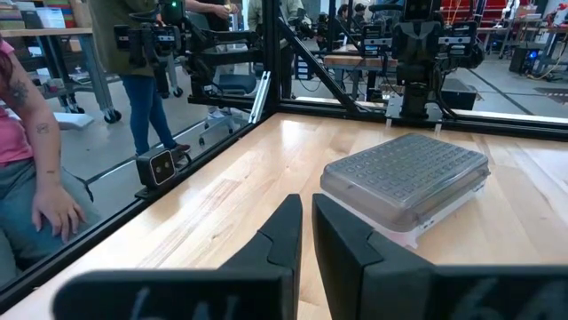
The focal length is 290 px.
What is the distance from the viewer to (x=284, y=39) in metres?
0.722

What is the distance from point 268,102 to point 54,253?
577 mm

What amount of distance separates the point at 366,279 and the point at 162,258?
30.7 centimetres

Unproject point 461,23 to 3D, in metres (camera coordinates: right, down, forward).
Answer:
(0.308, -0.234, 0.490)

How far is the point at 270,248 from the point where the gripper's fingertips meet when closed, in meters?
0.045

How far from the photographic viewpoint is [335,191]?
1.194 ft

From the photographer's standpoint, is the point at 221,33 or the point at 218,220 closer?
the point at 218,220

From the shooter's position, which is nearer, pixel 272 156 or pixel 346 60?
pixel 272 156

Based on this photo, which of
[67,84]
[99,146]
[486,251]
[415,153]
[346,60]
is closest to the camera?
[486,251]

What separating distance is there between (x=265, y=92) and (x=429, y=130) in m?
0.408

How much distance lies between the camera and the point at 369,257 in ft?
0.207

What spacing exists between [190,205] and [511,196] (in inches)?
18.16

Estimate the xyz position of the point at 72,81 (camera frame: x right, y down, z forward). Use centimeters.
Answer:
(-242.8, -92.2, 332.3)

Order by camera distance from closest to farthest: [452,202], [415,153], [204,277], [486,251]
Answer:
1. [204,277]
2. [486,251]
3. [452,202]
4. [415,153]

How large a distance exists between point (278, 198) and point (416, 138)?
0.238 metres

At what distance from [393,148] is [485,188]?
161mm

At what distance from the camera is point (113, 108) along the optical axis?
3.341 metres

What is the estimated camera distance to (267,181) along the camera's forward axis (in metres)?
0.467

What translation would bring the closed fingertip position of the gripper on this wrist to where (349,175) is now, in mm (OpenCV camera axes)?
(72, -1, 245)

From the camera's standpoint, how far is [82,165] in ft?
7.684

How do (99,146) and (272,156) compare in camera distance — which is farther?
(99,146)

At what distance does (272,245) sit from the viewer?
0.221 feet

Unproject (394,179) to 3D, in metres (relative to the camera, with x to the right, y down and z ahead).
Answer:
(0.134, 0.021, 0.344)

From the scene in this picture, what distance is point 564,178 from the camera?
46.3 cm

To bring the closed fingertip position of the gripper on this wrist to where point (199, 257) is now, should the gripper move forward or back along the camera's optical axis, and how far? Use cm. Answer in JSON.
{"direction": "forward", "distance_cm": 20.8}

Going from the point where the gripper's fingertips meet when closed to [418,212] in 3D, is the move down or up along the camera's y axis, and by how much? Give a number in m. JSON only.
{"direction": "down", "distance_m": 0.037}

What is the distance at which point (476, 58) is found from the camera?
51.4 centimetres
